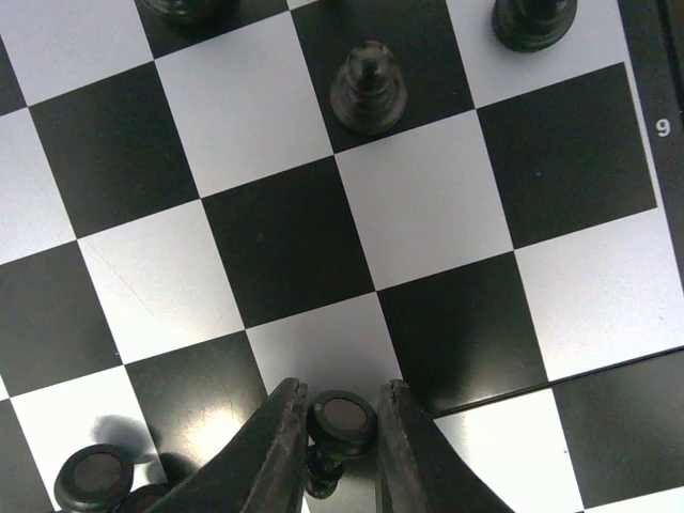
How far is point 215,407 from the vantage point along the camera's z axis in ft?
0.327

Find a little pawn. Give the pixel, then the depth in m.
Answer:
(366, 88), 0.070 m

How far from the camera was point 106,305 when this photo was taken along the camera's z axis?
0.322ft

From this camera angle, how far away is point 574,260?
91mm

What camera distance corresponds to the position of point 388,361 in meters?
0.096

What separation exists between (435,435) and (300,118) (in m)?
0.067

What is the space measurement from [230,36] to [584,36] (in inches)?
2.92

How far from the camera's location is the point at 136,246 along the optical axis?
0.096 metres

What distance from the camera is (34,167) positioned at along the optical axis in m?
0.095

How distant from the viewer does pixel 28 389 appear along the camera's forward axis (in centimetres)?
10.2

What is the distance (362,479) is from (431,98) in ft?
0.291

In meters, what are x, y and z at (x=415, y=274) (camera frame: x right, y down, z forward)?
(0.016, 0.004, 0.093)

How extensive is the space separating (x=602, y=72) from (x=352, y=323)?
0.075m

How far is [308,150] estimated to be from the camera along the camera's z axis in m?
0.091

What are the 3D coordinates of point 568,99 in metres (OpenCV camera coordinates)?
(0.048, -0.032, 0.087)
